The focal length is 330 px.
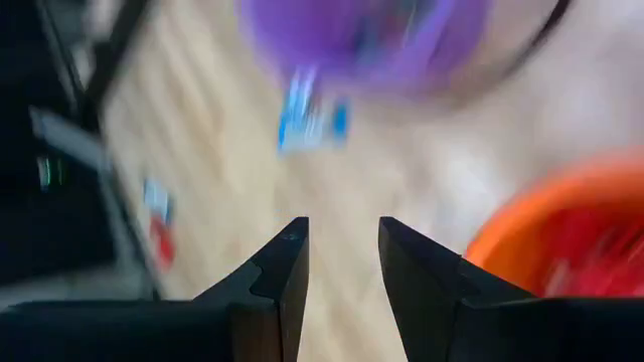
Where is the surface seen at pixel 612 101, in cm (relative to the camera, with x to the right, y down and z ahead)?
(20.6, -5.5, 22.8)

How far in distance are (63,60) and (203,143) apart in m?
0.36

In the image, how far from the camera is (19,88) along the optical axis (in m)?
0.59

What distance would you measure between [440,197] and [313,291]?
0.598 ft

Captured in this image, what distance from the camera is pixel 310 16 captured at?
301 millimetres

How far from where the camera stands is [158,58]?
0.57 m

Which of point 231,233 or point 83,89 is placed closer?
point 231,233

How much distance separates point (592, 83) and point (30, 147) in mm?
983

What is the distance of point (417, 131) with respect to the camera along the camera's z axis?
0.31 metres

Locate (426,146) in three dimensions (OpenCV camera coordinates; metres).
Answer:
(0.098, -0.030, 0.304)

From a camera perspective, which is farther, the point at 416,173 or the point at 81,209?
the point at 81,209

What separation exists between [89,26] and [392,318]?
0.84 m

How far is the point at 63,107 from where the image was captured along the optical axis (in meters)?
0.66

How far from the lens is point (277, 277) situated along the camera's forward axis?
0.215 ft

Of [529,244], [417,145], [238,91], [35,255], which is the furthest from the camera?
[35,255]

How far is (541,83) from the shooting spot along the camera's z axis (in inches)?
9.91

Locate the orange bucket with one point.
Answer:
[564,231]

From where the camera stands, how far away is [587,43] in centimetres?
23.6
